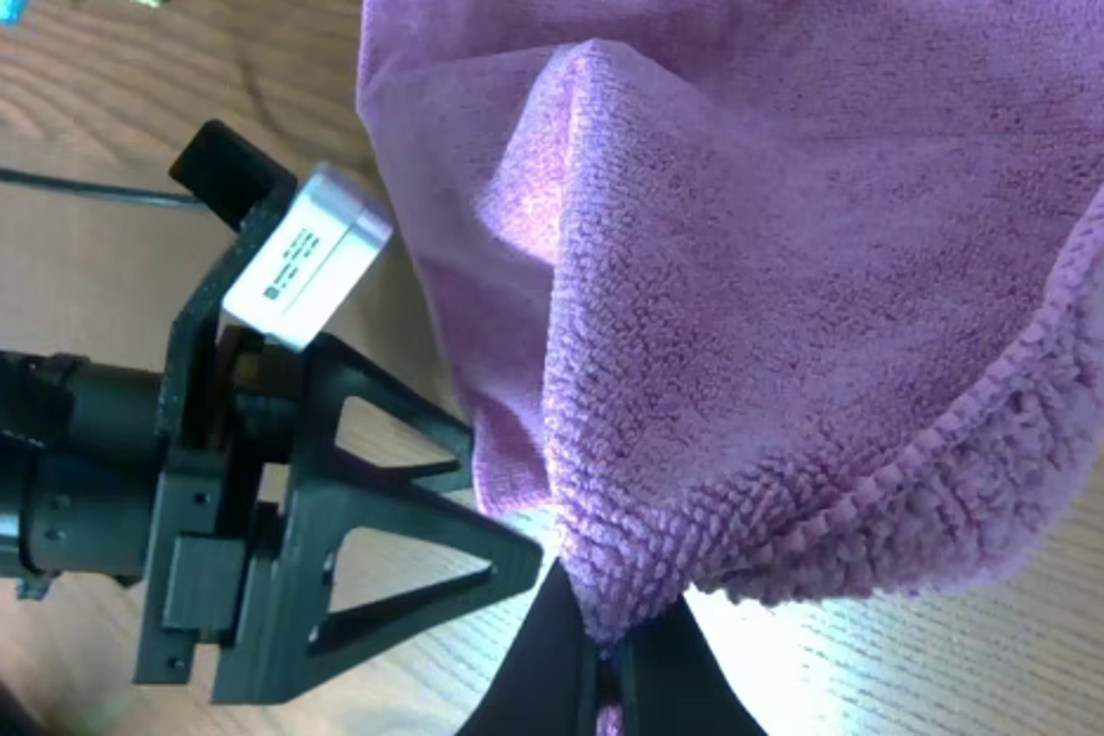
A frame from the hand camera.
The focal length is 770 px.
Query: If the hand sits mid-frame, which side of it, left or right, has less room to spare because of the white tag located at [310, 263]?
Result: left
Query: Which half of a non-mirrored copy of this photo contains the part of the lilac cloth located at [798, 142], left or right?
Result: right
